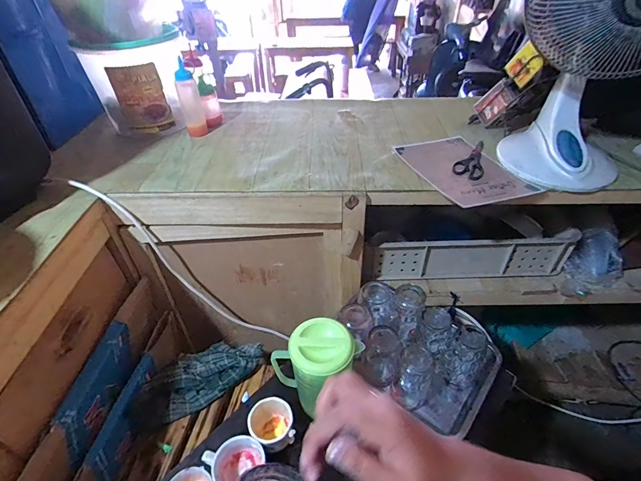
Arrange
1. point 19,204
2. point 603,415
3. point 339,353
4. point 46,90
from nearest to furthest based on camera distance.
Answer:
1. point 339,353
2. point 19,204
3. point 46,90
4. point 603,415

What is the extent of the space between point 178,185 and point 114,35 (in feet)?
1.290

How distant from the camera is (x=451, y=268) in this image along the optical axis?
1.011 meters

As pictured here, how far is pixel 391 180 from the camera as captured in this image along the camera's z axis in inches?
31.31

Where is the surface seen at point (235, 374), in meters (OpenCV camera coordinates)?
(-0.208, 0.327, 0.874)

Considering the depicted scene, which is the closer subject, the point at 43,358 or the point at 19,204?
the point at 43,358

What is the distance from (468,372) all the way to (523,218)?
51.1cm

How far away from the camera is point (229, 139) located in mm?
988

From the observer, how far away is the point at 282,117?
1096 mm

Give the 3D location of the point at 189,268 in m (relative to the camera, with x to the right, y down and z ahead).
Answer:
(-0.345, 0.072, 0.943)

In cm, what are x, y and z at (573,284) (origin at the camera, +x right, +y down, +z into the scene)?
(72.7, 12.7, 100.7)

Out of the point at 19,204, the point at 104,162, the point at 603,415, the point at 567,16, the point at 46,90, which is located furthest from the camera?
the point at 603,415

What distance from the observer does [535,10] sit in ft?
2.191

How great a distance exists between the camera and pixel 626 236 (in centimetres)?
110.0

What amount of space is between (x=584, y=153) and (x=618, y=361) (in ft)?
3.610

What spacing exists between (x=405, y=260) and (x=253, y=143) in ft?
1.714

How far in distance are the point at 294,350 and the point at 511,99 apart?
2.755ft

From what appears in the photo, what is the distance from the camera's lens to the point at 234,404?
0.856 m

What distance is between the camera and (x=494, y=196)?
0.765m

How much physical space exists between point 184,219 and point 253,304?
0.335 meters

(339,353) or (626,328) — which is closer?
(339,353)

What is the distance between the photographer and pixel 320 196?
2.566ft

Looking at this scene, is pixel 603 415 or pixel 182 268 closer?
pixel 182 268
